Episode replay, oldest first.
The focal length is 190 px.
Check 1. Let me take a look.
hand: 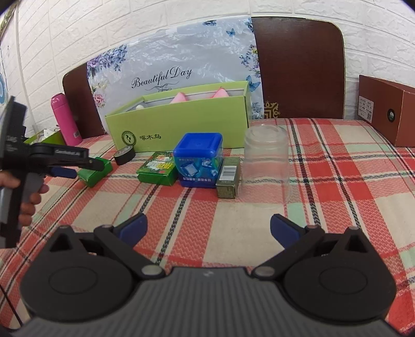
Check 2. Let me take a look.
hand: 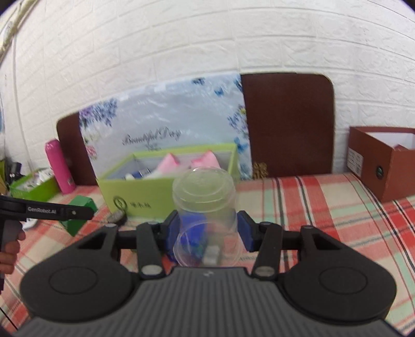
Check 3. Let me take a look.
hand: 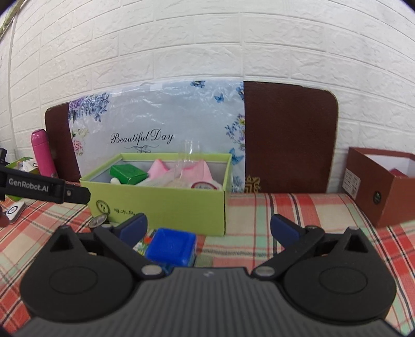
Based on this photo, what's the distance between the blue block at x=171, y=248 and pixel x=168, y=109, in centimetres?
29.2
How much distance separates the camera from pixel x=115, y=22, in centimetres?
35.3
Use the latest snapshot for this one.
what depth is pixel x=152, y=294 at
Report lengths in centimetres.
4.4
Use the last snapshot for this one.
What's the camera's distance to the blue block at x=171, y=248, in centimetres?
21.4
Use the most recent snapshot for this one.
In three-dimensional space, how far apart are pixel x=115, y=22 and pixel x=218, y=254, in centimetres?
57.9
